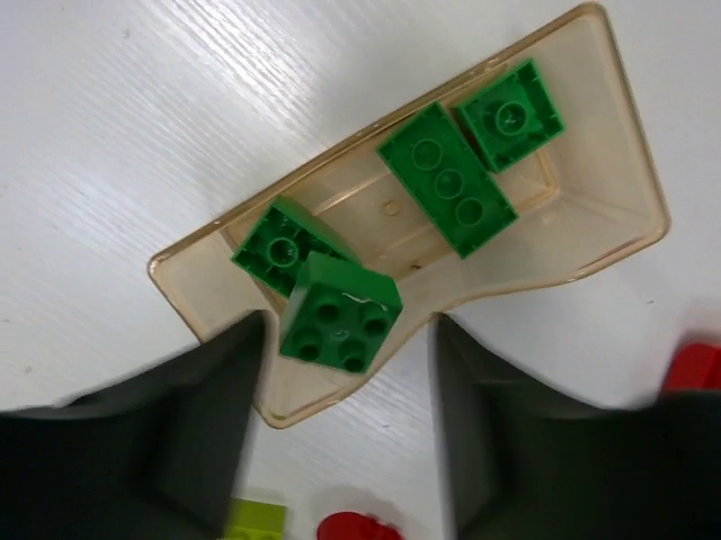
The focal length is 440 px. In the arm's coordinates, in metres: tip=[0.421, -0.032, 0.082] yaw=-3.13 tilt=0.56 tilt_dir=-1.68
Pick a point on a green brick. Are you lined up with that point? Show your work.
Green brick: at (344, 308)
Going straight down, the gripper lands at: (342, 323)
Gap right in the picture ≈ 0.000 m
Gap up in the picture ≈ 0.014 m
Picture right, in the arm's axes = (cos(yaw), sin(yaw)) = (cos(-3.13), sin(-3.13)) = (-1.000, -0.012)
Picture up, in the arm's axes = (-sin(yaw), cos(yaw)) = (0.012, -1.000)
Move = gap right * picture right + gap up * picture up = 0.000 * (-1.000, -0.012) + 0.014 * (0.012, -1.000) = (0.000, -0.014) m
New position = tip + move = (0.421, -0.032) + (0.000, -0.014) = (0.421, -0.046) m
Length of the move = sqrt(0.000^2 + (-0.014)^2) = 0.014 m
Lined up (within 0.02 m)? 0.014 < 0.02, so yes
